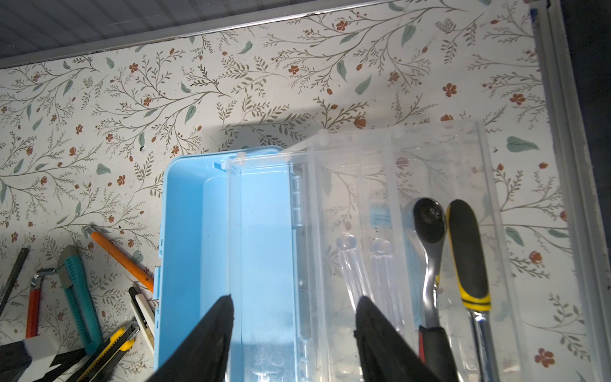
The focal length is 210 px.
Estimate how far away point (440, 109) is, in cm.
27.4
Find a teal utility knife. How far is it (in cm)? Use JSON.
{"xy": [71, 271], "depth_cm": 33.3}
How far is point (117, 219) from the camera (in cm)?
34.7
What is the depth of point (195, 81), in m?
0.356
